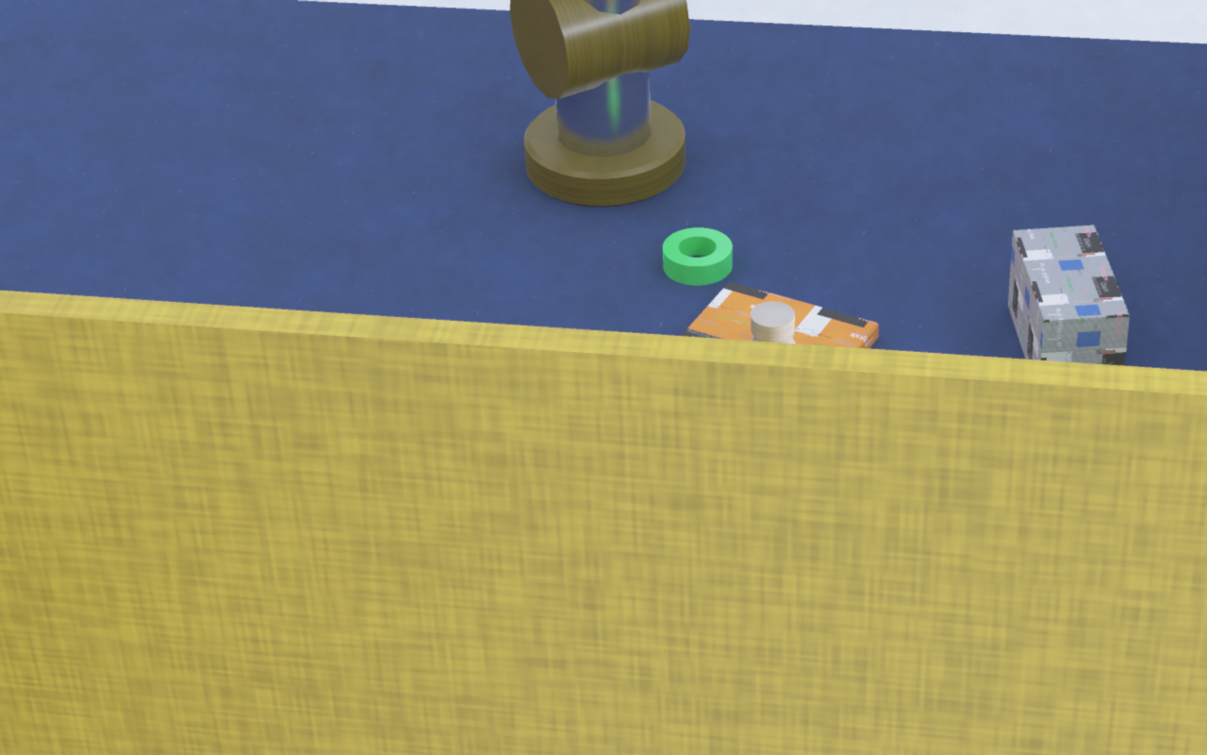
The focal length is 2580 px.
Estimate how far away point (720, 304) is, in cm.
208.9
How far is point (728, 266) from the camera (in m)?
2.14
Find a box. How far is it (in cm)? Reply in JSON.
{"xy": [1066, 297], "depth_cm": 197.4}
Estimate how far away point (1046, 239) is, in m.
2.04
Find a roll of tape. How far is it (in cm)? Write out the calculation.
Location: (695, 245)
Opposite edges: (663, 256), (731, 256)
Size in the image = 731 − 663 = 68 px
True size ≈ 5.6 cm
Distance = focal length × true size / size in the image = 2580 × 5.6 / 68 = 212.5 cm
